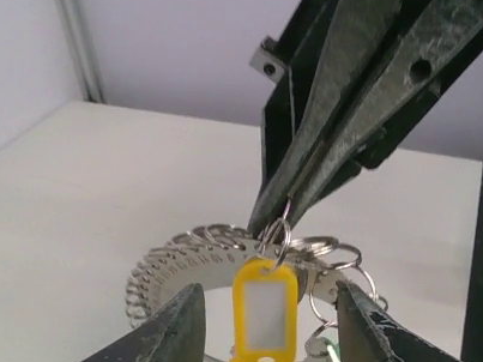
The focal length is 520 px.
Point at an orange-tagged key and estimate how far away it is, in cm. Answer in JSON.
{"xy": [264, 288], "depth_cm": 17.3}
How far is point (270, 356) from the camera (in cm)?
18.3
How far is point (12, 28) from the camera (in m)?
0.771
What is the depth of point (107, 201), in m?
0.683
